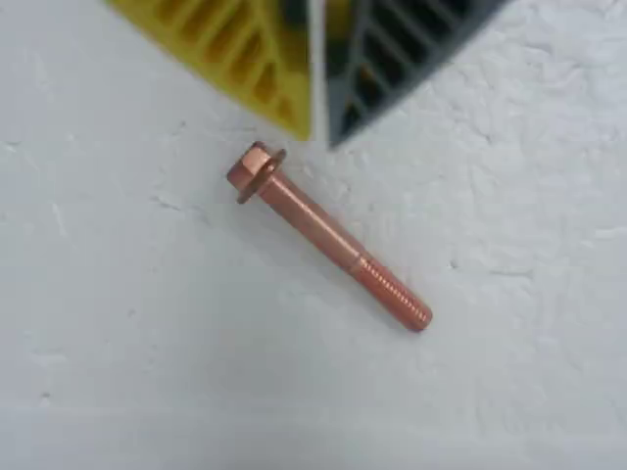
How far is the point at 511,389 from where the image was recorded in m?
0.204

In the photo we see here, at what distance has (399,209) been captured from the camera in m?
0.202

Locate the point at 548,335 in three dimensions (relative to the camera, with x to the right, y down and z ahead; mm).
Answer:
(111, 48, 203)

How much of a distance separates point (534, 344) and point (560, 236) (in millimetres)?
50

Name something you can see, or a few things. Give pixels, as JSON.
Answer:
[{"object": "loose copper bolt", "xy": [328, 250]}, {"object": "white sheet", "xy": [148, 372]}]

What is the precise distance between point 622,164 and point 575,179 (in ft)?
0.070

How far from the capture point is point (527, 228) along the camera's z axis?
202 mm

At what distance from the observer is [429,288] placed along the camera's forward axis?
8.02 inches

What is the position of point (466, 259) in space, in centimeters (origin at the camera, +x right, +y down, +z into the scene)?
(7.4, 1.4, 20.3)

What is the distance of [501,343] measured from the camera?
204 millimetres

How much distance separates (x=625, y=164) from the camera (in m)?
0.199

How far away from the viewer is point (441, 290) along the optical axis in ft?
0.668

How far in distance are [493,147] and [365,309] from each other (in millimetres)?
93

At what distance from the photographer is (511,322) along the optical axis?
0.204 meters

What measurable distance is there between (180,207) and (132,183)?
0.024 meters
